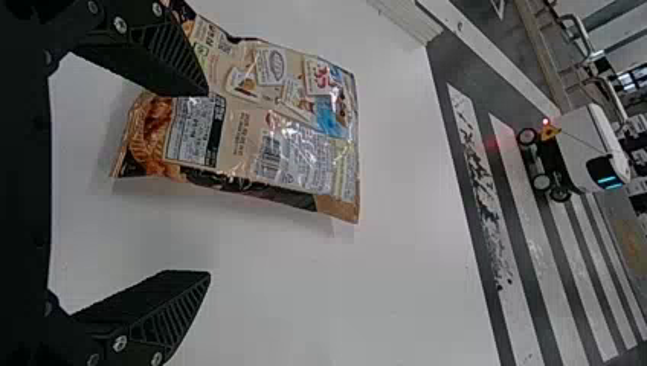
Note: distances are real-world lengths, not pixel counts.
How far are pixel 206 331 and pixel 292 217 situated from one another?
12.2 cm

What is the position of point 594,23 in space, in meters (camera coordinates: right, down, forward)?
(8.875, -5.287, 10.985)

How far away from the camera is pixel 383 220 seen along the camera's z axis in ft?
1.318

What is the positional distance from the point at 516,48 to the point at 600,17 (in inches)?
345.41

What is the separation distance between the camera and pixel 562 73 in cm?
616.7

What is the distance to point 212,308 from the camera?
241 millimetres

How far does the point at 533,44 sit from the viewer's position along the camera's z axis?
6235 mm

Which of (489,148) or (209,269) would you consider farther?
(489,148)

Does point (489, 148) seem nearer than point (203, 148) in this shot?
No

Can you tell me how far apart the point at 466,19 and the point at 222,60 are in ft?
14.123

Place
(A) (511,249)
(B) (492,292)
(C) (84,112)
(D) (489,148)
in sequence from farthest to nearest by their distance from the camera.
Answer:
(D) (489,148), (A) (511,249), (B) (492,292), (C) (84,112)

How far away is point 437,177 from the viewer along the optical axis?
0.524 metres

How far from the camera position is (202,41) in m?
0.276

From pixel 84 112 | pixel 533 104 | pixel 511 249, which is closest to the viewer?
pixel 84 112

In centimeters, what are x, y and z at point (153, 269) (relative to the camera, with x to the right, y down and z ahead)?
(-12.0, 6.0, 22.6)

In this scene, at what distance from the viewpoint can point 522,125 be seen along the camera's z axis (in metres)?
3.814

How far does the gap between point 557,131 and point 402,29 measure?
3.337m

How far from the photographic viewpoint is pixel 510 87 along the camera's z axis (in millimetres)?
4065

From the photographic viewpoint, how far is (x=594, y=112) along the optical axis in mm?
3048

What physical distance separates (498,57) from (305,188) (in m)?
4.711

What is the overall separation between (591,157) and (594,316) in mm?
1545

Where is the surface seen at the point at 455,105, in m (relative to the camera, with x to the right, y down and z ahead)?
(1.031, -0.616, 2.688)

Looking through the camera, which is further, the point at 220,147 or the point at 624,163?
the point at 624,163
